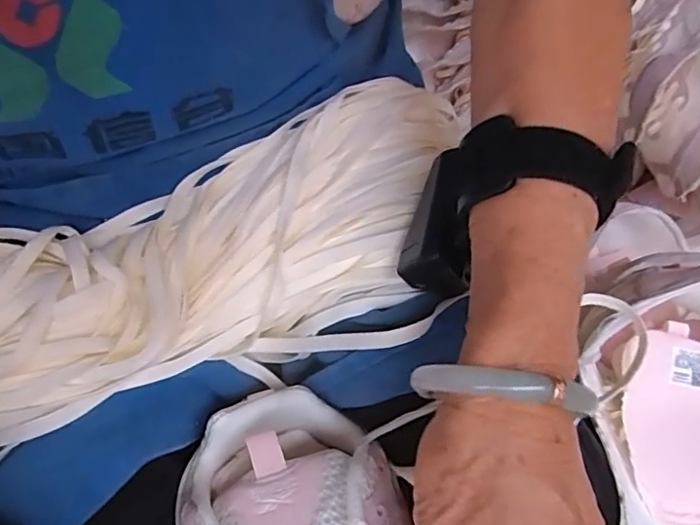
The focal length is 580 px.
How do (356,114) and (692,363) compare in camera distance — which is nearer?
(356,114)

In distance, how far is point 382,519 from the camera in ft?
0.81

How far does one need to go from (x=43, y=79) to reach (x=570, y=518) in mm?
254

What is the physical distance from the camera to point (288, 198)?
31.1 cm

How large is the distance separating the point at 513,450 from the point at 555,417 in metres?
0.02

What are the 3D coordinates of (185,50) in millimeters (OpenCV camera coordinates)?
(-73, -93, 250)

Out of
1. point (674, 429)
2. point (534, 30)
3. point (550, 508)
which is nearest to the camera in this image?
point (550, 508)

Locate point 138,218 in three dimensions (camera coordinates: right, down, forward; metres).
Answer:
(-0.118, -0.024, 0.314)

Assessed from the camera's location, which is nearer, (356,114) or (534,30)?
(534,30)

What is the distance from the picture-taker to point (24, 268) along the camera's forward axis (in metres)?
0.28

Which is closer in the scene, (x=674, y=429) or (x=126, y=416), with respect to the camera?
(x=126, y=416)

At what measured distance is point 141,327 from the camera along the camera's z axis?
268mm

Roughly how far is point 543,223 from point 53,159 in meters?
0.22

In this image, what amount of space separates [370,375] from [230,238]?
10.5 cm

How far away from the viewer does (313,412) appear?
30.8 centimetres

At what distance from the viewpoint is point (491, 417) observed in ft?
0.64

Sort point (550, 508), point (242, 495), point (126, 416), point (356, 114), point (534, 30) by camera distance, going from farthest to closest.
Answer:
1. point (356, 114)
2. point (126, 416)
3. point (242, 495)
4. point (534, 30)
5. point (550, 508)

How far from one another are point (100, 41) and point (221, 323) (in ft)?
0.48

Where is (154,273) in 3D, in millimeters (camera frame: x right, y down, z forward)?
(-100, 6, 287)

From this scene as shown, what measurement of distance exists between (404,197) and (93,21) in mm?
173

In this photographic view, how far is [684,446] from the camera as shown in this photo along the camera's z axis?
0.39 meters

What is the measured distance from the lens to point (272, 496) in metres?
0.26

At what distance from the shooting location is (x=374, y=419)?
302 mm
